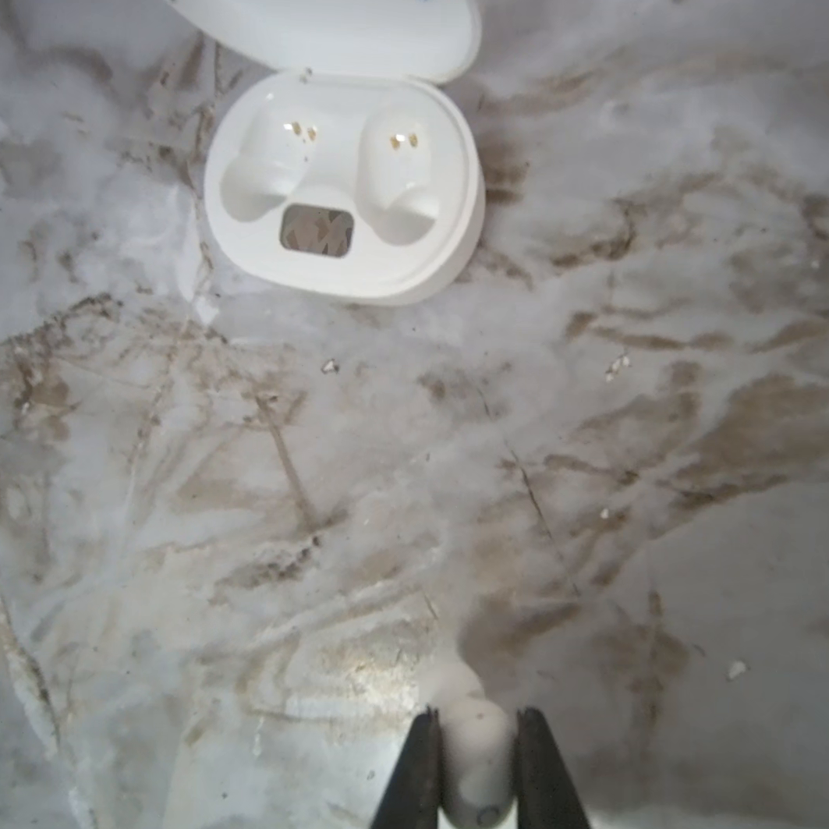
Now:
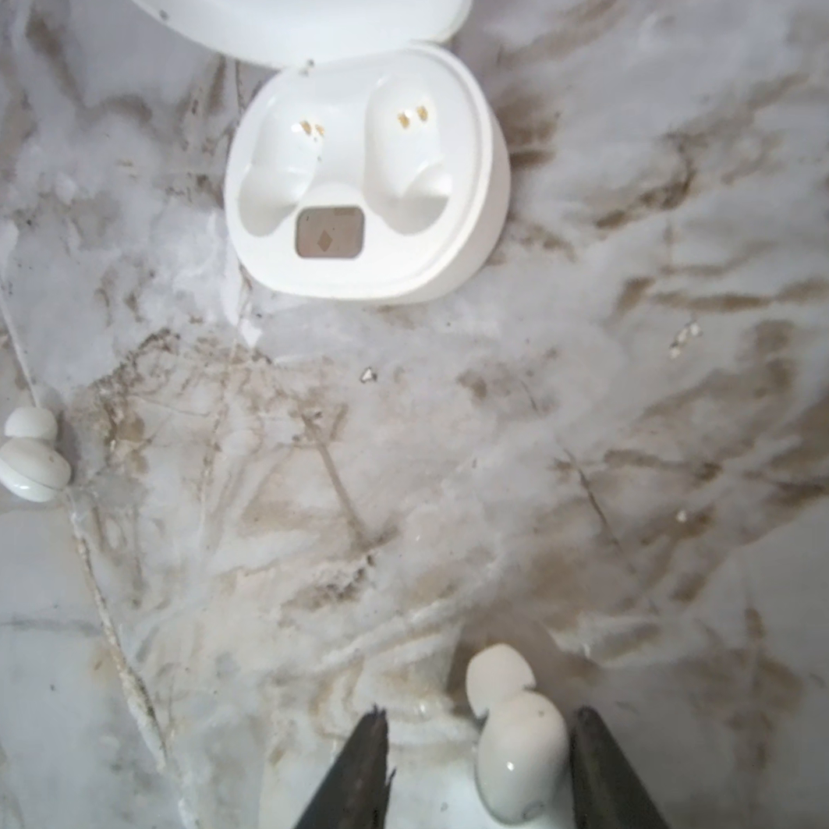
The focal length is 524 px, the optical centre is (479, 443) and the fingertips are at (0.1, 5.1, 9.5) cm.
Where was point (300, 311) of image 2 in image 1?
[264, 297]
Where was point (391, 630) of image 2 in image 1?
[332, 608]
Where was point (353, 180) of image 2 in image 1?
[345, 187]
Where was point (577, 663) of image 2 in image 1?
[507, 638]
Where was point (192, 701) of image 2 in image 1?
[98, 682]
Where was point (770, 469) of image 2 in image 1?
[675, 479]
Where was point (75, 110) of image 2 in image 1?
[15, 49]
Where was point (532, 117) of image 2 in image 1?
[505, 161]
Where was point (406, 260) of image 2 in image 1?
[391, 267]
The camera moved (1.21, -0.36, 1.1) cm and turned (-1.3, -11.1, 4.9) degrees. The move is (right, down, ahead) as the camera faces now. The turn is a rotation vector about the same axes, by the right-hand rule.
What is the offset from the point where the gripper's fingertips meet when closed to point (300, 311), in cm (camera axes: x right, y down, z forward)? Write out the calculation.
Same point in image 1: (264, 297)
Lens distortion: small
Without the rotation = (264, 297) rotated by (1.3, 11.1, -4.9) degrees = (363, 307)
Disparity in x = 363 - 300 = 63 px
Pixels from centre = 363 - 479 = -116 px
Depth = (focal length * move right - pixels from centre * move ahead) / disparity = (524 * 1.21 - (-116) * 1.1) / 63 = (634.04 - (-127.6)) / 63 = 761.64 / 63 = 12.1 cm
Right of the camera: about -4.1 cm
Down from the camera: about -2.8 cm
Offset = (right, down, depth) - fingertips = (-4.1, -2.8, 12.1) - (0.1, 5.1, 9.5) = (-4.2, -7.9, 2.6) cm
Between the fingers? no
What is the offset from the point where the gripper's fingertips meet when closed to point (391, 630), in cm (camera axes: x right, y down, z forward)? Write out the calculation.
Same point in image 1: (332, 608)
Lens distortion: small
Without the rotation = (332, 608) rotated by (1.3, 11.1, -4.9) degrees = (451, 597)
Disparity in x = 451 - 391 = 60 px
Pixels from centre = 451 - 479 = -28 px
Depth = (focal length * move right - pixels from centre * move ahead) / disparity = (524 * 1.21 - (-28) * 1.1) / 60 = (634.04 - (-30.8)) / 60 = 664.84 / 60 = 11.1 cm
Right of the camera: about -1.8 cm
Down from the camera: about 3.7 cm
Offset = (right, down, depth) - fingertips = (-1.8, 3.7, 11.1) - (0.1, 5.1, 9.5) = (-1.9, -1.4, 1.6) cm
Between the fingers? no
